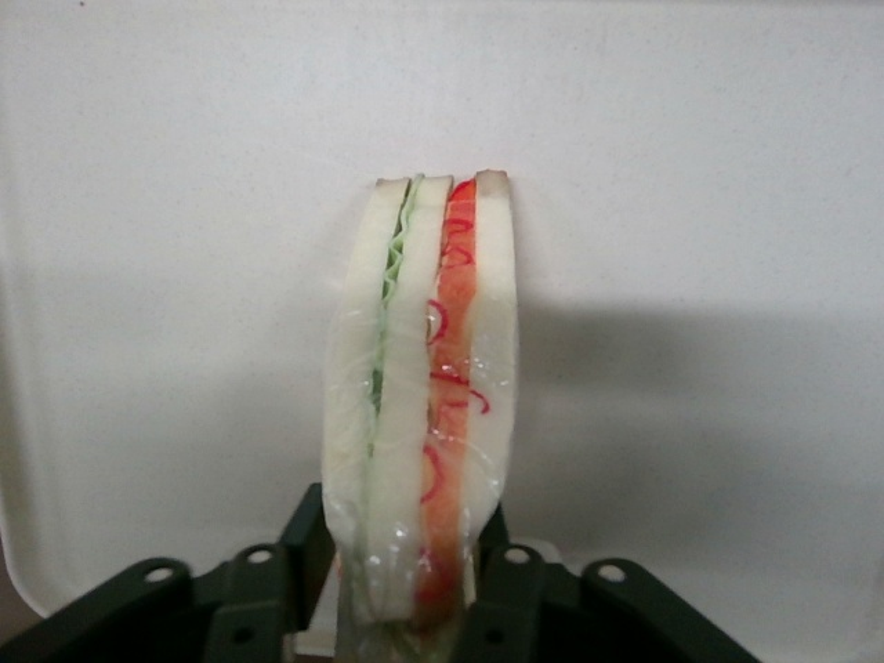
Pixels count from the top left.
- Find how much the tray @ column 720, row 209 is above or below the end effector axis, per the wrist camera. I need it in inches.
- You need 3.6 inches up.
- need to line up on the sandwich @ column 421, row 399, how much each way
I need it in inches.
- It needs 0.2 inches to the right and 1.7 inches up.
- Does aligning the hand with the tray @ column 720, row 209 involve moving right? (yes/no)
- yes
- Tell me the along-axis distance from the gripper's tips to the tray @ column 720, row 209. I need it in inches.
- About 1.5 inches.
